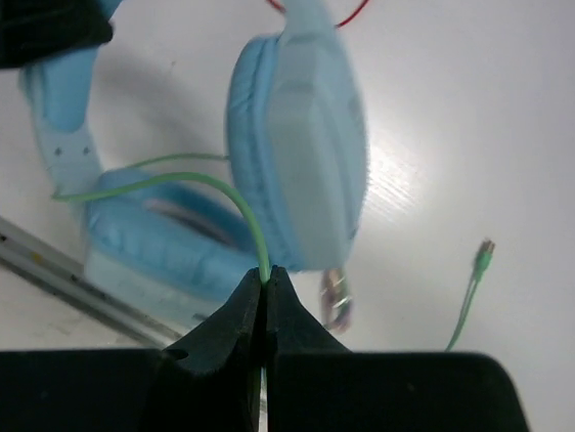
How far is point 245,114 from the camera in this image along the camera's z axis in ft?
0.546

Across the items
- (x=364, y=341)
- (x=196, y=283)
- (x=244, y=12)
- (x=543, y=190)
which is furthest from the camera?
(x=543, y=190)

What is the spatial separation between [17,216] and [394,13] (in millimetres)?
386

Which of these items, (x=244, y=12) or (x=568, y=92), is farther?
(x=568, y=92)

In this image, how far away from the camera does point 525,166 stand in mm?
424

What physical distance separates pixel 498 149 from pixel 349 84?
0.290 metres

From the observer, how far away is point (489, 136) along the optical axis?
414 millimetres

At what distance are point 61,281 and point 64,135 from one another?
0.527 feet

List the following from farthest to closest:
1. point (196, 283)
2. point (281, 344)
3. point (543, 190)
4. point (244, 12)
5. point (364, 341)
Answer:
1. point (543, 190)
2. point (364, 341)
3. point (244, 12)
4. point (196, 283)
5. point (281, 344)

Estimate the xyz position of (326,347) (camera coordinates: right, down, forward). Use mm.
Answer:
(8, 25, 78)

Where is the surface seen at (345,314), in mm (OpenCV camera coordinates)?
(56, 95, 388)

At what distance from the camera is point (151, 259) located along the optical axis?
0.191 m

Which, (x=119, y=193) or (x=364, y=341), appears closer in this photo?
(x=119, y=193)

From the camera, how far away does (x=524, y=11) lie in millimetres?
418

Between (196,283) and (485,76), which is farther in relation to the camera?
(485,76)

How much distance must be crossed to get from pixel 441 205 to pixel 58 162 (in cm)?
33.7

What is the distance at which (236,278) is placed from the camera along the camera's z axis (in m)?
0.195

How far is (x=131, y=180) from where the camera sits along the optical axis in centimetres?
21.5

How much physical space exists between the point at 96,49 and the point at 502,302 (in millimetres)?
432

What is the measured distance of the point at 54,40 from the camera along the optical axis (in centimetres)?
20.8

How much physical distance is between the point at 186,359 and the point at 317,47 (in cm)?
15.0

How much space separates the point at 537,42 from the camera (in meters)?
0.422

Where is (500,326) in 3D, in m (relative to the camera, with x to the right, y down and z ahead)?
(0.226, 0.116, 0.425)
